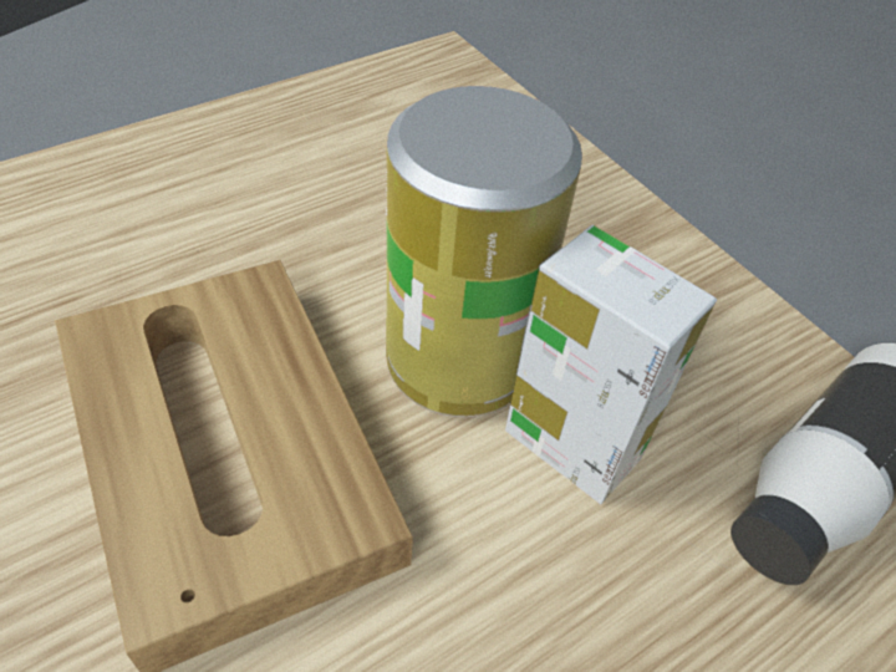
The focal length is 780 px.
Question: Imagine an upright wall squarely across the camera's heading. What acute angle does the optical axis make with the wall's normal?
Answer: approximately 50 degrees

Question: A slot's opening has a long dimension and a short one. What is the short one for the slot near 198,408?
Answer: approximately 2.2 centimeters

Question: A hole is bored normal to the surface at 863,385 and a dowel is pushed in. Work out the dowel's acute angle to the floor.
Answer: approximately 58 degrees

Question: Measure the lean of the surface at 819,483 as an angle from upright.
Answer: approximately 67 degrees

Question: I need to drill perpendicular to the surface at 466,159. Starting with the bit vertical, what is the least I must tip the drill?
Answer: approximately 0 degrees

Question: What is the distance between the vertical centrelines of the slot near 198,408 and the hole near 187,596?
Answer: approximately 7.4 centimeters

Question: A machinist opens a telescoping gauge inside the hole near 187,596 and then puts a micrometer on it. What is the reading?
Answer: approximately 0.5 centimeters

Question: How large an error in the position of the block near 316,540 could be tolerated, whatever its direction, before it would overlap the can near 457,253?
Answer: approximately 2.6 centimeters

